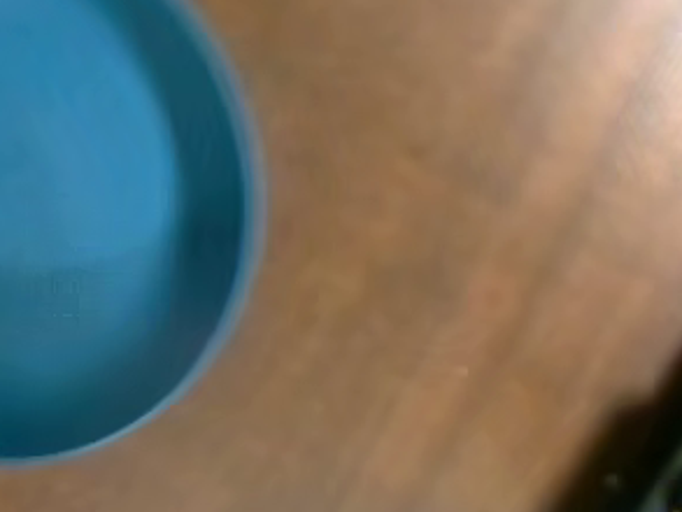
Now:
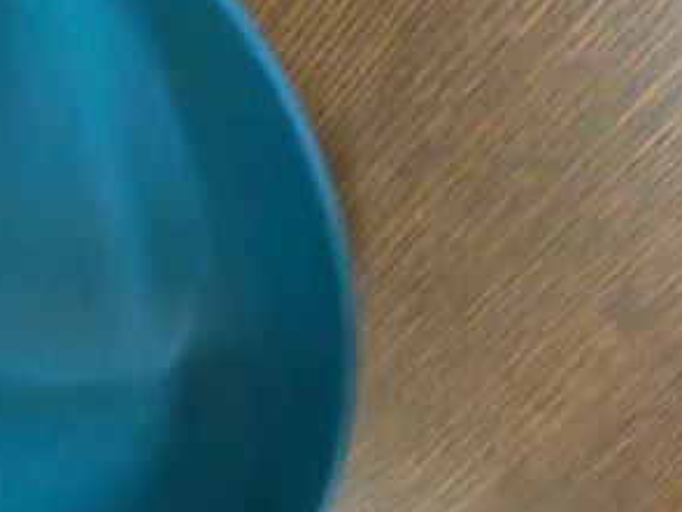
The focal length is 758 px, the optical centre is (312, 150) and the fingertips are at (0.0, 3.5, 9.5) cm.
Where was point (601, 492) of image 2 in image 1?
[427, 266]
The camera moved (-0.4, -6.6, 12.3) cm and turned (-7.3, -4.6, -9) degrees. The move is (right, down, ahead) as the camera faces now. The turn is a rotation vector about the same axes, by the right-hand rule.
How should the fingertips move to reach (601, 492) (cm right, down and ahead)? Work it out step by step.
Same point in image 1: (427, 266)
Lens distortion: small
With the camera's turn undone = (427, 266) rotated by (7.3, 4.6, 9) degrees = (476, 191)
Shift in y = 191 - 492 = -301 px
Pixels from centre = 191 - 150 = 41 px
Depth = (focal length * move down - pixels from centre * move ahead) / shift = (758 * (-6.6) - 41 * 12.3) / (-301) = (-5002.8 - 504.3) / (-301) = -5507.1 / (-301) = 18.3 cm
Right of the camera = (x - centre x) * depth / focal length = (601 - 312) * 18.3 / 758 = 7.0 cm
Down from the camera = (y - centre y) * depth / focal length = (492 - 150) * 18.3 / 758 = 8.3 cm
From the fingertips = (right, down, depth) - fingertips = (7.0, 8.3, 18.3) - (0.0, 3.5, 9.5) = (7.0, 4.8, 8.8) cm
Between the fingers? no
